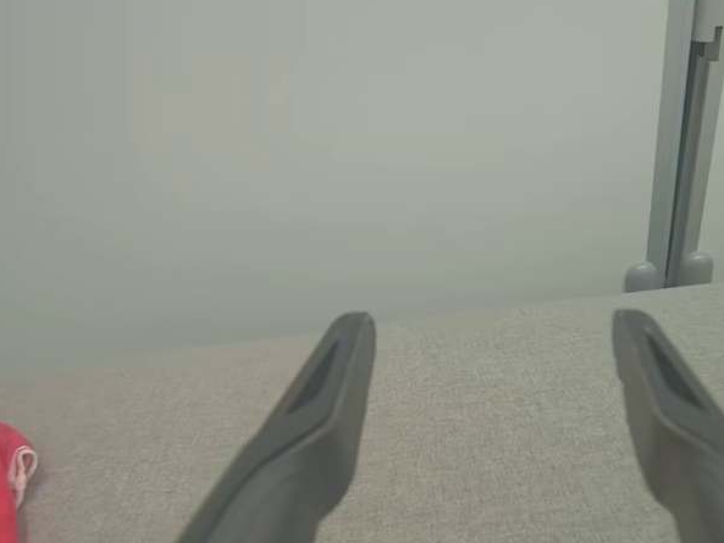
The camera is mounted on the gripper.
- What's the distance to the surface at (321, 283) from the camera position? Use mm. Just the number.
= 693
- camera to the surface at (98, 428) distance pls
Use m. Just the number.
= 0.355
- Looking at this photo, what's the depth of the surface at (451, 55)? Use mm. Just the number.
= 583
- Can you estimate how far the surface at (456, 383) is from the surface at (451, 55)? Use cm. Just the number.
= 37.7
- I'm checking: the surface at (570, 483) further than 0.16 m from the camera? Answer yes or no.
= yes
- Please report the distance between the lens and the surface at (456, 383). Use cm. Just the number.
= 32.4
